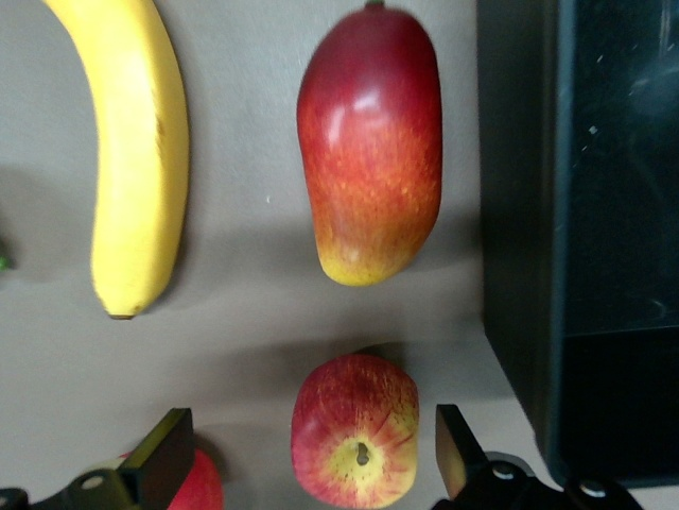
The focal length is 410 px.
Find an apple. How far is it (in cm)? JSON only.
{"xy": [357, 406], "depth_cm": 19.2}
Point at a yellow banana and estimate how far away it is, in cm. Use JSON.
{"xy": [119, 36], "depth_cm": 16.9}
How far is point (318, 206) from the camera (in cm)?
18.0
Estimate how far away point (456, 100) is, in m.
0.205
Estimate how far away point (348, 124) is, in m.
0.156
